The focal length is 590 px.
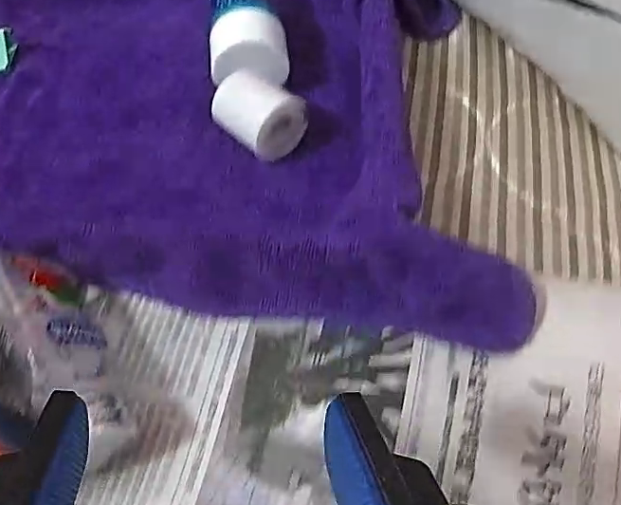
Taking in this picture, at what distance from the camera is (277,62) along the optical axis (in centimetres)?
24.9

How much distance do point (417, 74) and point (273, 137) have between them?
94 mm

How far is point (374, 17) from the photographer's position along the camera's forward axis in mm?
256

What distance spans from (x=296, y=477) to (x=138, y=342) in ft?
0.254

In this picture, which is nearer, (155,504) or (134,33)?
(155,504)

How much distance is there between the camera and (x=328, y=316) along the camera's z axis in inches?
8.11

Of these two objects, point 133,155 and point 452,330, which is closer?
point 452,330

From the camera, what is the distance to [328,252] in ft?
0.608

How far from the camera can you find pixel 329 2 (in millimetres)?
300

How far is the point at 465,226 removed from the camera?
0.232m

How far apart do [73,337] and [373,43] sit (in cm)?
17.5

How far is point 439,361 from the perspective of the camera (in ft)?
0.652

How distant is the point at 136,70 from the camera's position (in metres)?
0.286

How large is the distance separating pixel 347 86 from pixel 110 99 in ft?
0.389

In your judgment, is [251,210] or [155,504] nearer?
[155,504]

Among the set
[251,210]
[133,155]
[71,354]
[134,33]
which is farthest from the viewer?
[134,33]

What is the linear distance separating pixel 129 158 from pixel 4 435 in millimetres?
136

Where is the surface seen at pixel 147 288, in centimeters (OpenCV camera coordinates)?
(-5.9, 1.3, 20.7)

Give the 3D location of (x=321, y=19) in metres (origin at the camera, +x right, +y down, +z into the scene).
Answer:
(0.009, -0.124, 0.297)

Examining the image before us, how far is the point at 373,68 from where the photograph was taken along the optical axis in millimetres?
239

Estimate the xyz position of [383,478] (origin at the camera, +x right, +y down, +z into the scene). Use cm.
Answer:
(1.3, 3.6, 9.0)

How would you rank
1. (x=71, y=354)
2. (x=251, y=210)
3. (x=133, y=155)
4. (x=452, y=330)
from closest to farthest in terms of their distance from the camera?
1. (x=71, y=354)
2. (x=452, y=330)
3. (x=251, y=210)
4. (x=133, y=155)

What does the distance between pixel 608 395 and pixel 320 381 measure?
103 mm
